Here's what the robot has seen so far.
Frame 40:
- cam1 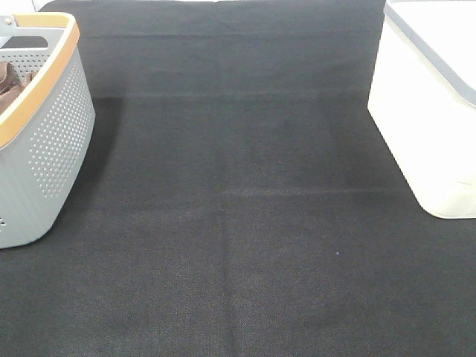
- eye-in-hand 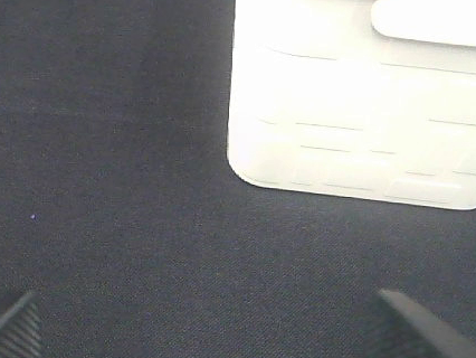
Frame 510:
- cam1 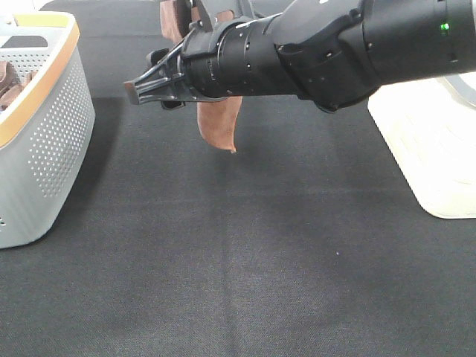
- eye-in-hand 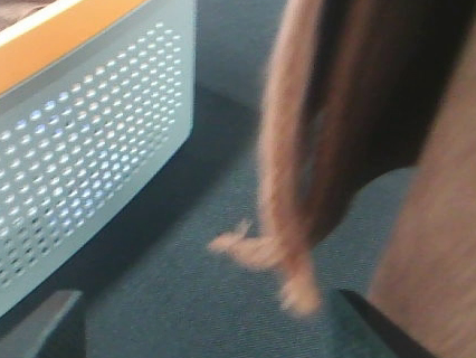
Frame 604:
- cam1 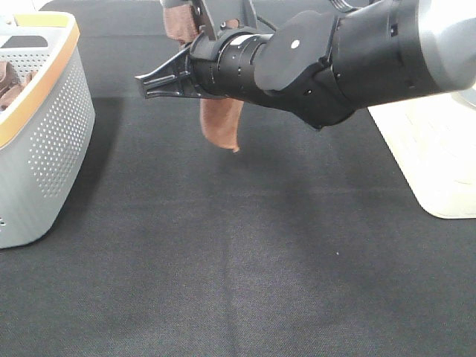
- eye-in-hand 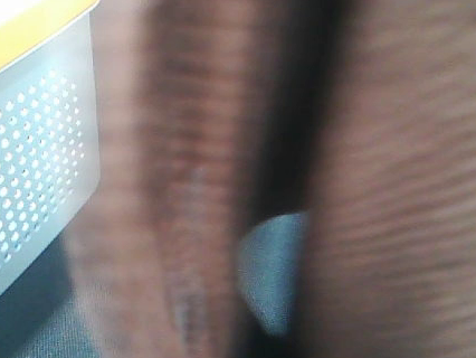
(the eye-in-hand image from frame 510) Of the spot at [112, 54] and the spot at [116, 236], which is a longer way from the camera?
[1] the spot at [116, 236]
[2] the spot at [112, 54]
1
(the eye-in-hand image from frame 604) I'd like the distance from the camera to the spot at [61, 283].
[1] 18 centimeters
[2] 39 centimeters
2
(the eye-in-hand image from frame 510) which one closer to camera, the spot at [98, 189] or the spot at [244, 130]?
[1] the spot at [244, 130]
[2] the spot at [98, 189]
2
